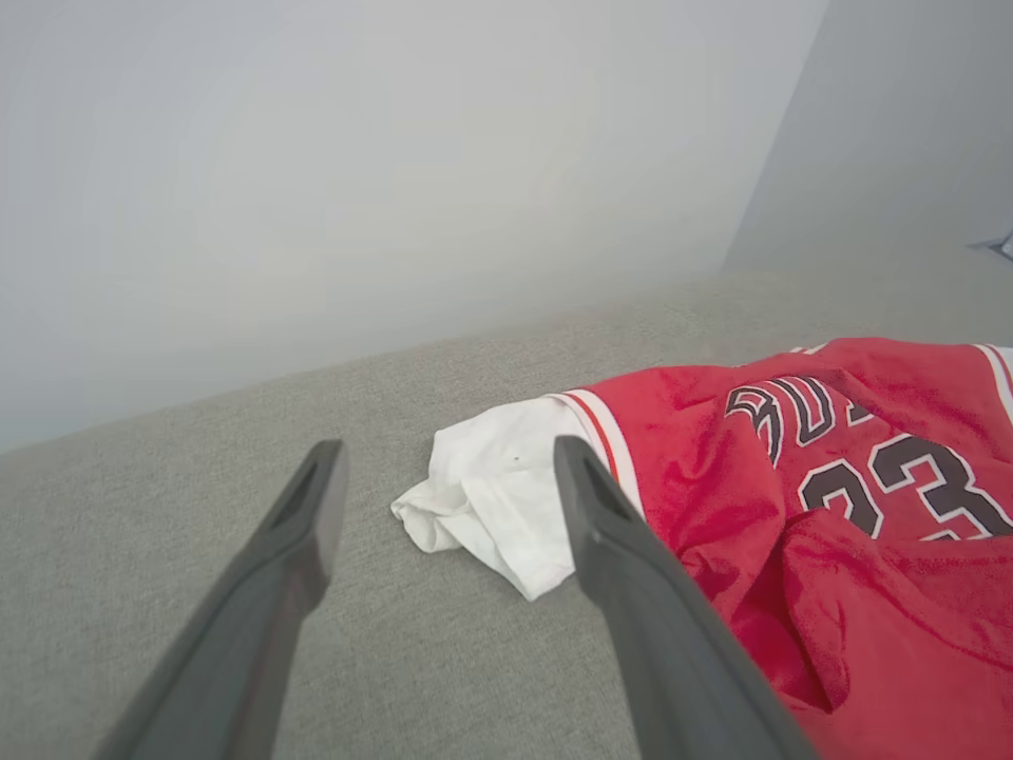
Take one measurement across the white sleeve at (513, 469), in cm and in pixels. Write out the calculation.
Real span: about 9.1 cm
Opposite edges: (474, 554), (547, 397)
Span in the image = sqrt((547 - 474)^2 + (554 - 397)^2) = 173 px
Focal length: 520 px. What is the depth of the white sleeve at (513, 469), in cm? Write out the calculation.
Depth = focal length * real span / span in the image = 520 * 9.1 / 173 = 27.4 cm
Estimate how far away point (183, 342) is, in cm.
49.7
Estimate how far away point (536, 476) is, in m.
0.255
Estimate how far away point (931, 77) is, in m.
0.692
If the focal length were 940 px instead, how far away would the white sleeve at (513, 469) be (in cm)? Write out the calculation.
Depth = focal length * real span / span in the image = 940 * 9.1 / 173 = 49.4 cm
